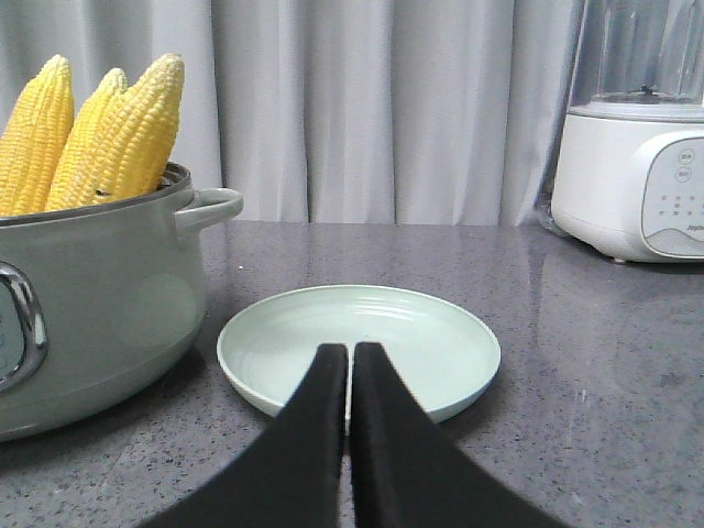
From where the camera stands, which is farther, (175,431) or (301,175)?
(301,175)

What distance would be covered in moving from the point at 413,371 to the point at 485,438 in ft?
0.234

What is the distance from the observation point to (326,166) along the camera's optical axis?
0.791m

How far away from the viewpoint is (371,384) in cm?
9.7

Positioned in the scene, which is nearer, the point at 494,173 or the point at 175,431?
the point at 175,431

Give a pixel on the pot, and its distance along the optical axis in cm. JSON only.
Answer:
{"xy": [99, 319], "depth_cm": 29.8}

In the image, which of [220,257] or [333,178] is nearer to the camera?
[220,257]

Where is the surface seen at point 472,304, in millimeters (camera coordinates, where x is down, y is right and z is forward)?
(55, 114, 521)

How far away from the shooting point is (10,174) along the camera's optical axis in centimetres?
40.2

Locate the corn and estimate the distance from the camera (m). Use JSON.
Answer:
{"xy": [121, 133], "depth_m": 0.319}

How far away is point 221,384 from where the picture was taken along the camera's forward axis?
37.5cm

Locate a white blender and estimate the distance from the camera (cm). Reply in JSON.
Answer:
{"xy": [639, 177], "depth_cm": 57.9}

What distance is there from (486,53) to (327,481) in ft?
2.407

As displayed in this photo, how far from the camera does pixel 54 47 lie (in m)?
0.738

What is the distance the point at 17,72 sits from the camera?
737 mm

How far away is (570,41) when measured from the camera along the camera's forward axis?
712 mm

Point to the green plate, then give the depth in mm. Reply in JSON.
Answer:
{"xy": [418, 330], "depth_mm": 433}

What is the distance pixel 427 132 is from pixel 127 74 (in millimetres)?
418

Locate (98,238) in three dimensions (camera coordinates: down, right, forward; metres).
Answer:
(-0.005, -0.136, 0.293)

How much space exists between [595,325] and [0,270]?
44.2 cm

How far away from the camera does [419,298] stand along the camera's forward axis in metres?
0.461
